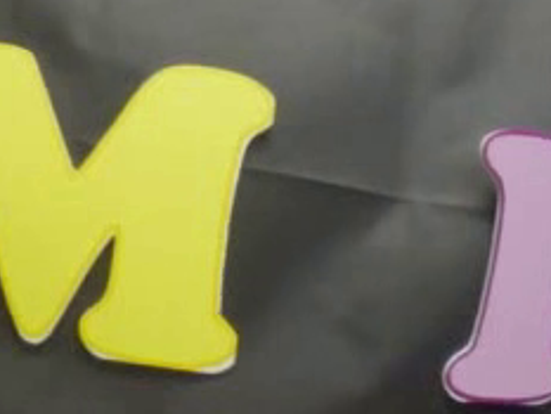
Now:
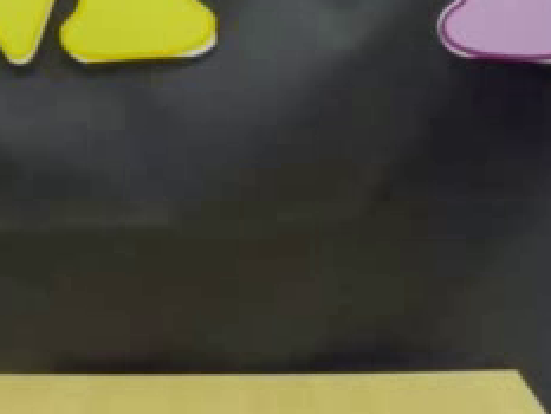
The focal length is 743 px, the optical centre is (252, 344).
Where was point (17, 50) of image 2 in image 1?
[31, 328]
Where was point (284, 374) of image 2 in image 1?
out of view
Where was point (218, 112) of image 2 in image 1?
out of view
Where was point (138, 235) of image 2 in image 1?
out of view
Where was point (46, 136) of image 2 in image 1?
out of view
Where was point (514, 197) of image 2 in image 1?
out of view
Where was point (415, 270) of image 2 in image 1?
out of view
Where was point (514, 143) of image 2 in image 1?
out of view
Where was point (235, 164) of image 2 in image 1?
out of view
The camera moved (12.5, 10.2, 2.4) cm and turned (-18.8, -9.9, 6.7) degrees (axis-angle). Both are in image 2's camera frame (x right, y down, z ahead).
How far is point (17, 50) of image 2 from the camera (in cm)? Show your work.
In image 1: (31, 328)
Lens distortion: too large to triangulate
Estimated depth ≈ 65.5 cm
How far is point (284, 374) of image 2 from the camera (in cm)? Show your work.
In image 1: out of view, so can't triangulate
Estimated depth ≈ 82.7 cm
